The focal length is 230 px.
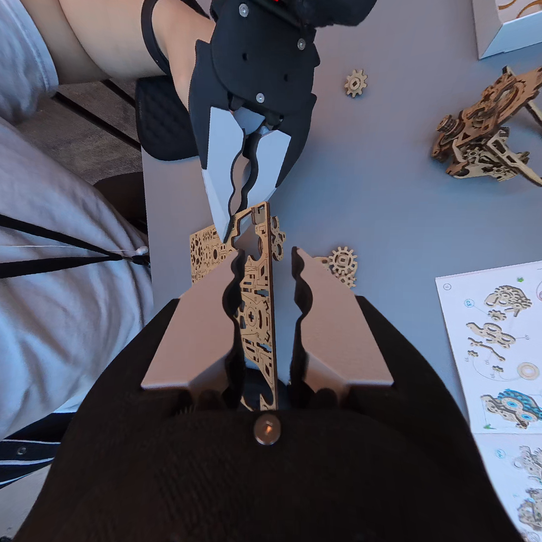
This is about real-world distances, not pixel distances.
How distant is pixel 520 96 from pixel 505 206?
9.2 cm

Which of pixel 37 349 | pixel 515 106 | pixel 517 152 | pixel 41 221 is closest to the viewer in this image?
pixel 515 106

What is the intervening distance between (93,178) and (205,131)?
157.4 cm

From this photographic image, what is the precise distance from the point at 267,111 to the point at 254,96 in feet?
0.046

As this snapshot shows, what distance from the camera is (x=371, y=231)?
0.795 ft

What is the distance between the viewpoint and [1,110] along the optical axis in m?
0.272

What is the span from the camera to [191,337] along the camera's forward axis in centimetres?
7.7

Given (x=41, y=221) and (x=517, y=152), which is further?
(x=41, y=221)

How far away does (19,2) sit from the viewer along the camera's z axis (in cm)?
23.5

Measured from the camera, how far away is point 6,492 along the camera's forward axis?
5.126 feet

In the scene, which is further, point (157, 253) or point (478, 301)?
point (157, 253)

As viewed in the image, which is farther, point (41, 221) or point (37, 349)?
point (41, 221)

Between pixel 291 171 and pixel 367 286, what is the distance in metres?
0.156

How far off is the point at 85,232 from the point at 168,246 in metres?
0.109

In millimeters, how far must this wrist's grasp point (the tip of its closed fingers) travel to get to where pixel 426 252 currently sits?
175

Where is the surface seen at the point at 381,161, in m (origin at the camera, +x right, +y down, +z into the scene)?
(0.116, -0.114, 0.238)

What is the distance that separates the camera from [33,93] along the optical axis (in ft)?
0.927

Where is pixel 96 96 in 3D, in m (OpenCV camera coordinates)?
(-0.984, -0.984, 1.284)

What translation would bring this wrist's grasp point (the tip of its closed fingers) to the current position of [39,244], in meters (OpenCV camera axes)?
(-0.268, -0.018, 0.112)

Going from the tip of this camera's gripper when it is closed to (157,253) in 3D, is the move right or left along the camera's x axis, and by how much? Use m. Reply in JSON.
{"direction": "left", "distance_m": 0.159}

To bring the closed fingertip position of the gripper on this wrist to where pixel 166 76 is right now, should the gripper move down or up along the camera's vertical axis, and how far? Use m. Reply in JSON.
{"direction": "up", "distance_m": 0.235}

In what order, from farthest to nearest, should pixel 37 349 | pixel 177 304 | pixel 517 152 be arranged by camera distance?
pixel 37 349 → pixel 517 152 → pixel 177 304

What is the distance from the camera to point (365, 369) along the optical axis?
67 millimetres

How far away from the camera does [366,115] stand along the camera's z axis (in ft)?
0.788

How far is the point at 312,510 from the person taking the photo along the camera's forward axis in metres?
0.040

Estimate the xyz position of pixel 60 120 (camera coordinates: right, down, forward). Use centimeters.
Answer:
(-126.5, -90.6, 136.9)

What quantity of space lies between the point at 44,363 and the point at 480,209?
48.2 centimetres
